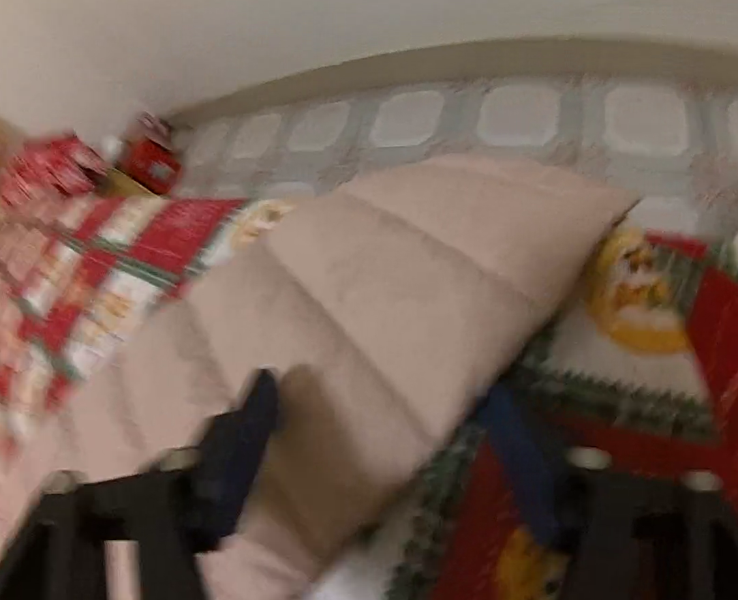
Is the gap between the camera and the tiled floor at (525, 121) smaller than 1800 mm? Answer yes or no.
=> Yes
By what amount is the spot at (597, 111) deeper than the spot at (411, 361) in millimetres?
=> 742
